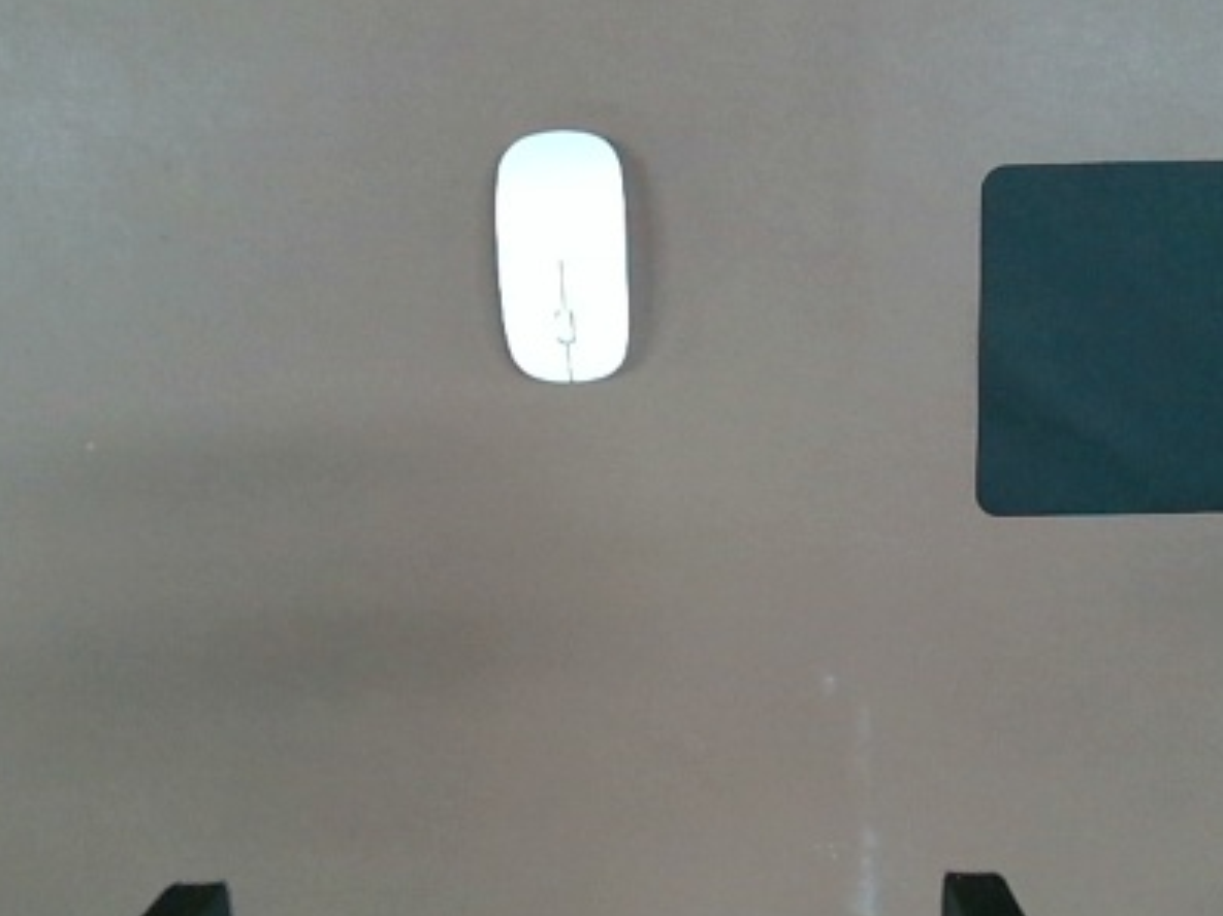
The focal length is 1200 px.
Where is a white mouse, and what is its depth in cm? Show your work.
Location: (558, 184)
Edge pixels: (561, 131), (561, 382)
Apparent size = 382 - 131 = 251 px
Physical size ≈ 11.2 cm
Distance = focal length · physical size / apparent size = 1200 · 11.2 / 251 = 53.5 cm
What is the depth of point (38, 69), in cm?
54.5
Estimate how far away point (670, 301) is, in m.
0.556
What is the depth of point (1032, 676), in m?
0.583
